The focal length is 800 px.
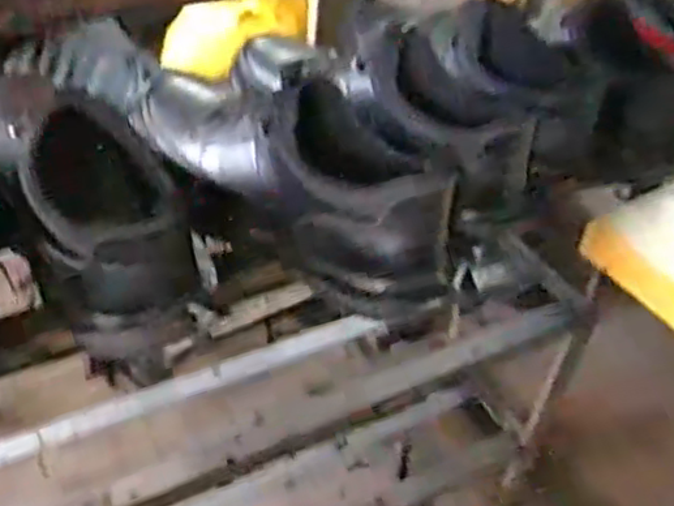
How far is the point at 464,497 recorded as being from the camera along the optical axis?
4.231ft

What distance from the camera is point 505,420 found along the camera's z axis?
1145mm

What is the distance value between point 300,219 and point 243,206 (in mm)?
54

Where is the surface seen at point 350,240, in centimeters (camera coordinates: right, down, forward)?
(0.8, -0.9, 50.9)

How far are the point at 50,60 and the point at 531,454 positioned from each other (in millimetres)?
889

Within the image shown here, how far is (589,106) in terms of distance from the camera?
71.1 centimetres

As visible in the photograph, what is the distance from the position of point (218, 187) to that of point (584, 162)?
363mm

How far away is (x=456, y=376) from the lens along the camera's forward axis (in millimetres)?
1179

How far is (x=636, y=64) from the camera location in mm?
663

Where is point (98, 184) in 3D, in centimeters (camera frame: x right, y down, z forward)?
(-14.5, -4.2, 48.0)

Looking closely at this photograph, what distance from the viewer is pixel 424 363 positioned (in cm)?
124.7

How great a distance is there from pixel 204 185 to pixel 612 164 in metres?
0.374

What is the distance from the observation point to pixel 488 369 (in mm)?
1132

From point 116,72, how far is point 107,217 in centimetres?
58.4

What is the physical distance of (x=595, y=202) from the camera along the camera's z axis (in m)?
0.753

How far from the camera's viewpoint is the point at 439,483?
130.8 centimetres

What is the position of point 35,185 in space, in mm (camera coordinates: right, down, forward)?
(-177, -40, 464)
